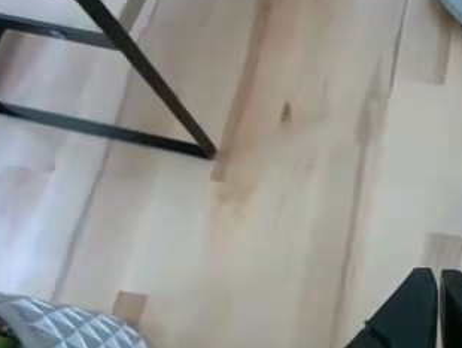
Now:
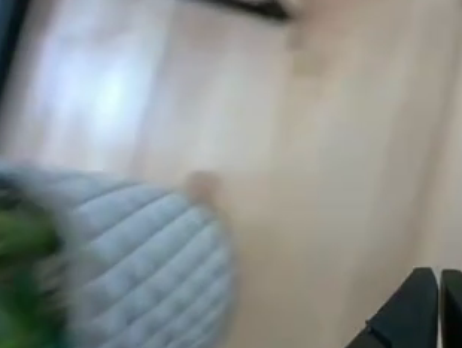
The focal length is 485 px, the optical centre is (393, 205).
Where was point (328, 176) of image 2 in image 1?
[254, 287]
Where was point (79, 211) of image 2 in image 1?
[33, 325]
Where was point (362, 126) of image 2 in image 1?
[283, 240]
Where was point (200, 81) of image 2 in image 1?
[127, 211]
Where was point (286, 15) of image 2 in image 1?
[210, 154]
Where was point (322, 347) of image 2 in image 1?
out of view
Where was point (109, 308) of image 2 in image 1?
out of view
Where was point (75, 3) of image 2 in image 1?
out of view
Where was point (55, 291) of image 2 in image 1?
out of view
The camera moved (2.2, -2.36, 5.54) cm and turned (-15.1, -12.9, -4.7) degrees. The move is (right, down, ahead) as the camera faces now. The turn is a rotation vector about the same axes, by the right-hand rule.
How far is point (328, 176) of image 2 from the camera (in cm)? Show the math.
Same point in image 1: (254, 287)
Lens distortion: small
Without the rotation = (254, 287) rotated by (15.1, 12.9, 4.7) degrees = (367, 150)
Parallax in x = 367 − 328 = 39 px
Pixels from centre = 367 − 393 = -26 px
Depth = (focal length × move right − pixels from centre × move ahead) ÷ parallax = (485 × 2.2 − (-26) × 5.54) ÷ 39 = (1067 − (-144.04)) ÷ 39 = 1211.04 ÷ 39 = 31.1 cm
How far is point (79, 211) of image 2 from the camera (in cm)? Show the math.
Same point in image 1: (33, 325)
Lens distortion: too large to triangulate
Estimated depth ≈ 21.5 cm
